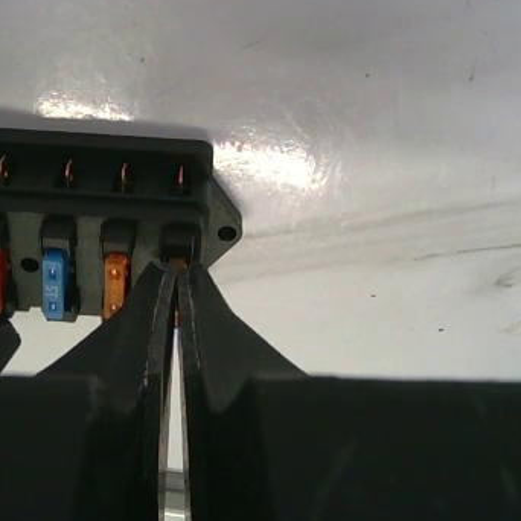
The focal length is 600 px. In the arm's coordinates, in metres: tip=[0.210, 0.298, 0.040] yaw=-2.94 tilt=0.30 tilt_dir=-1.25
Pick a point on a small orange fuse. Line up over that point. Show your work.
Small orange fuse: pixel (116, 261)
Where the gripper would land: (166, 254)
Offset right in the picture ≈ -0.012 m
Offset up in the picture ≈ 0.001 m
Picture right, in the arm's axes = (cos(yaw), sin(yaw)) = (cos(-2.94), sin(-2.94)) = (-0.980, -0.200)
Picture up, in the arm's axes = (-sin(yaw), cos(yaw)) = (0.200, -0.980)
Move = offset right × picture right + offset up × picture up = -0.012 × (-0.980, -0.200) + 0.001 × (0.200, -0.980) = (0.012, 0.001) m
Target = tip + move = (0.210, 0.298) + (0.012, 0.001) = (0.222, 0.299) m
Distance to move = √(0.012² + 0.001²) = 0.012 m
Lined up already (within 0.02 m)? 0.012 < 0.02, so yes
